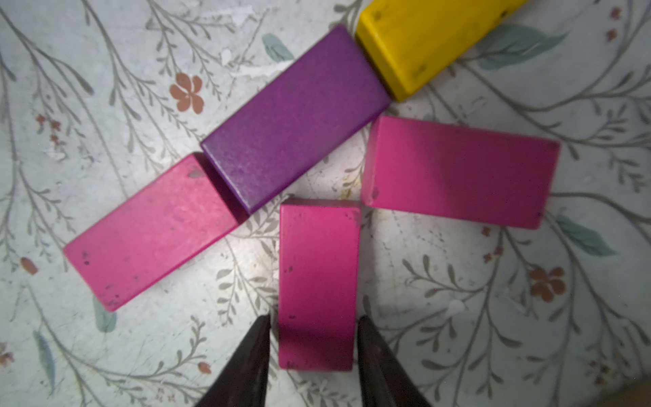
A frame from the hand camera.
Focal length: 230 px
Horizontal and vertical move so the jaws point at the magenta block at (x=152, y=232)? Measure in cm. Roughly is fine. left: 6 cm; up: 4 cm
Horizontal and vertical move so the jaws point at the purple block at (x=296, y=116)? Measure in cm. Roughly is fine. left: 1 cm; up: 8 cm
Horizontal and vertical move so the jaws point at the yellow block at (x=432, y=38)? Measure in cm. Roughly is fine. right: 4 cm; up: 10 cm
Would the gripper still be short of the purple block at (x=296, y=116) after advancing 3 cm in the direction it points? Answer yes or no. no
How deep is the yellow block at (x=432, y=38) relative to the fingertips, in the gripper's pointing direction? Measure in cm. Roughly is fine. about 2 cm
